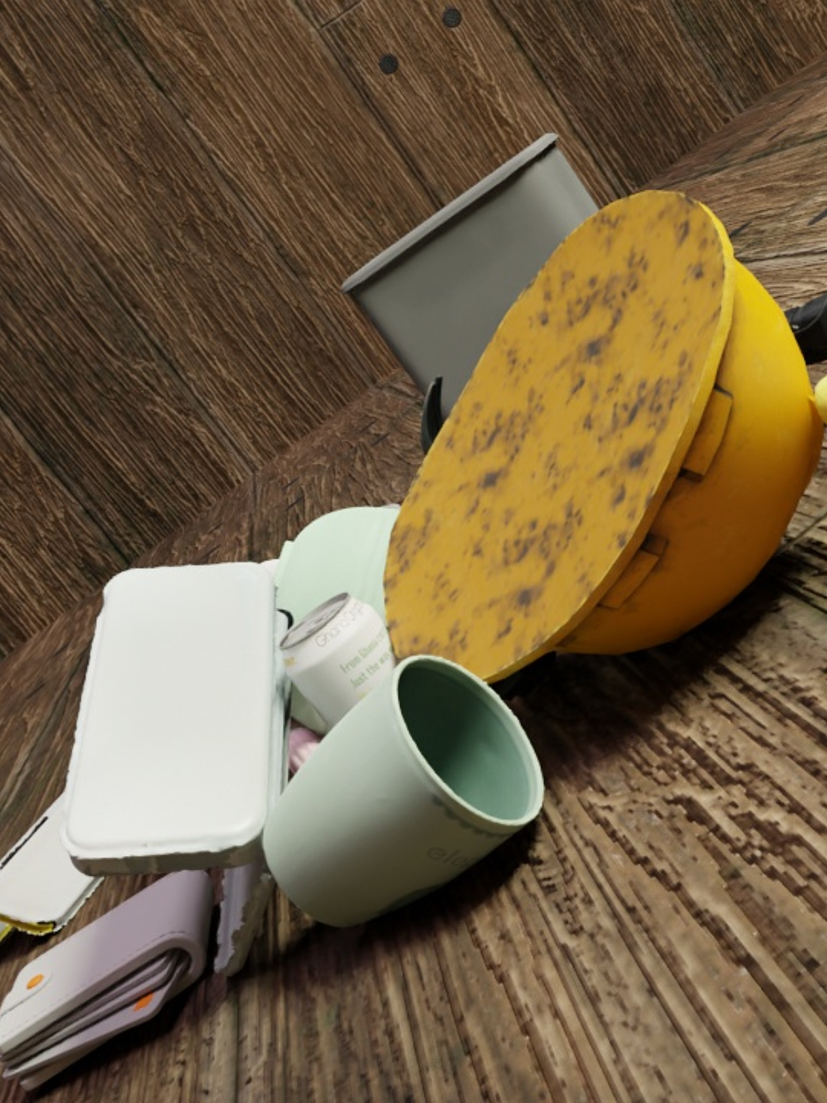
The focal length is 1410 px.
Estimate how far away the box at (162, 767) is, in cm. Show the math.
Opposite edges: (273, 572), (216, 970)
True size ≈ 20.5 cm
Apparent size = √((273 - 216)² + (970 - 572)²) = 402 px
Distance from the camera = focal length · true size / apparent size = 1410 · 20.5 / 402 = 71.9 cm
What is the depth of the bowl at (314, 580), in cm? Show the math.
Opposite edges: (343, 508), (312, 730)
True size ≈ 13.6 cm
Apparent size = √((343 - 312)² + (730 - 508)²) = 224 px
Distance from the camera = focal length · true size / apparent size = 1410 · 13.6 / 224 = 85.6 cm
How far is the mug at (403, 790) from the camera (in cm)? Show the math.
Opposite edges: (296, 907), (504, 701)
True size ≈ 12.7 cm
Apparent size = √((504 - 296)² + (907 - 701)²) = 293 px
Distance from the camera = focal length · true size / apparent size = 1410 · 12.7 / 293 = 61.1 cm
